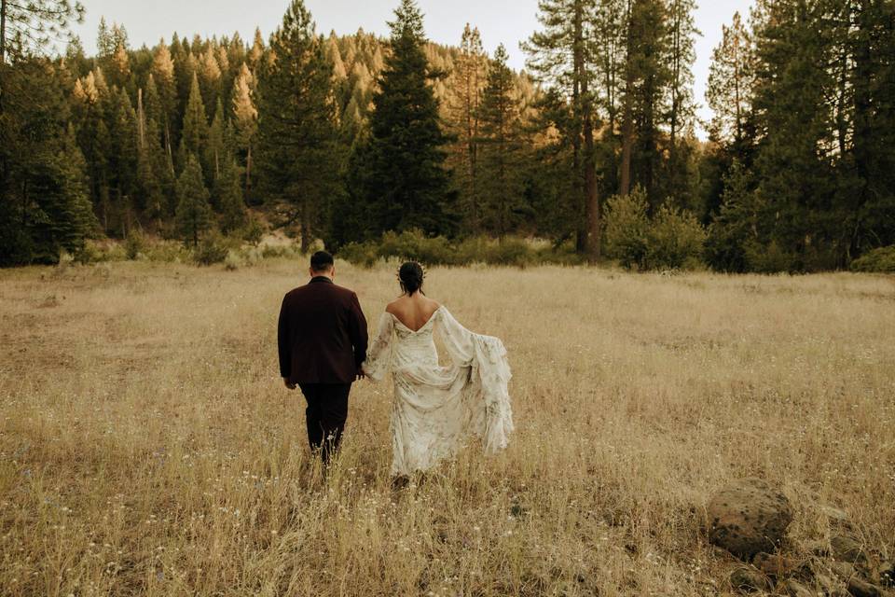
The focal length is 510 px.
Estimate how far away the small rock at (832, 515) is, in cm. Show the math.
Edges: (819, 507), (849, 517)
Real size ≈ 27.0 cm
Size in pixels = sqrt((849 - 819)^2 + (517 - 507)^2) = 32 px
Distance = focal length * real size / size in pixels = 510 * 27.0 / 32 = 430.3 cm
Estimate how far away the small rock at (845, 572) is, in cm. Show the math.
Edges: (832, 571), (857, 571)
Real size ≈ 17.7 cm
Size in pixels = 857 - 832 = 25 px
Distance = focal length * real size / size in pixels = 510 * 17.7 / 25 = 361.1 cm
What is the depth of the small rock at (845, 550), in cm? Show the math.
Edges: (830, 549), (862, 549)
Real size ≈ 24.2 cm
Size in pixels = 862 - 830 = 32 px
Distance = focal length * real size / size in pixels = 510 * 24.2 / 32 = 385.7 cm
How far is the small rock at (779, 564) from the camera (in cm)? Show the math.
Edges: (753, 560), (799, 569)
Real size ≈ 35.0 cm
Size in pixels = sqrt((799 - 753)^2 + (569 - 560)^2) = 47 px
Distance = focal length * real size / size in pixels = 510 * 35.0 / 47 = 379.8 cm
